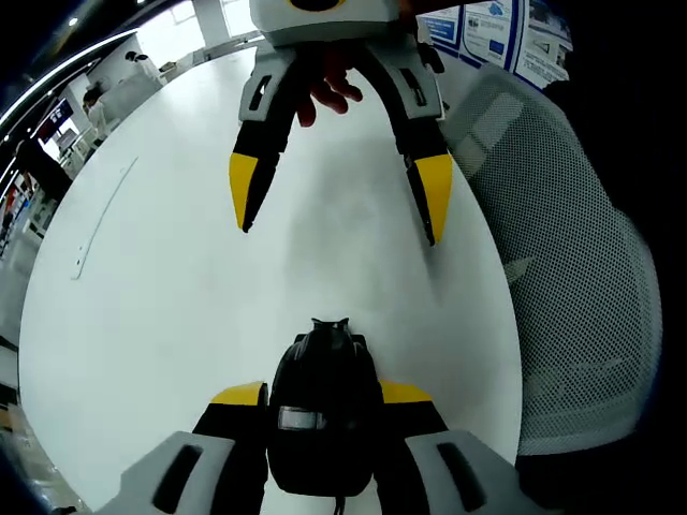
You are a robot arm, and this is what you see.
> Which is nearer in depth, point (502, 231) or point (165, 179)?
Point (502, 231)
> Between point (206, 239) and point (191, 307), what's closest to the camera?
Point (191, 307)
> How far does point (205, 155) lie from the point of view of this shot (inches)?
10.9 inches
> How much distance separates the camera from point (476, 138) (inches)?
8.8 inches
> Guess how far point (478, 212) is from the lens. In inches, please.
7.8 inches
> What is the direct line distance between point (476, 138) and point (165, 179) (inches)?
18.2 inches
